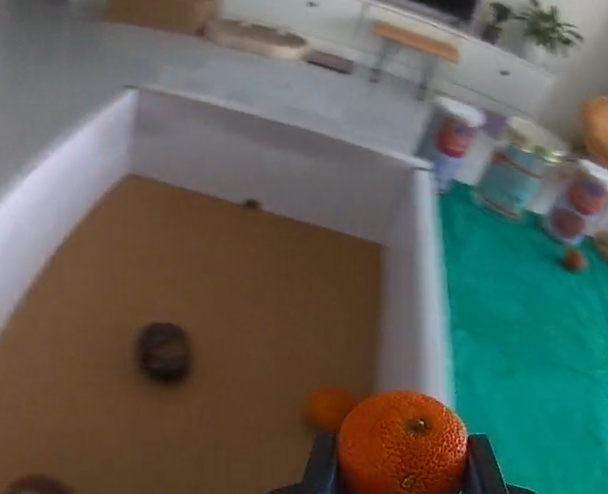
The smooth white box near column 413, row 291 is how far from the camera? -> 0.341 meters
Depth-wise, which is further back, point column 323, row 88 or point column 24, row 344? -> point column 323, row 88
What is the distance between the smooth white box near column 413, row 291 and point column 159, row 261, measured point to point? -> 0.218 meters
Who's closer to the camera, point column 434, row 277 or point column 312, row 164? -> point column 434, row 277
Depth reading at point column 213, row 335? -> 0.365 meters
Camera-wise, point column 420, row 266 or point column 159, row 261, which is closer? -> point column 420, row 266
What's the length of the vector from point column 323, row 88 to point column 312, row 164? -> 2.034 meters
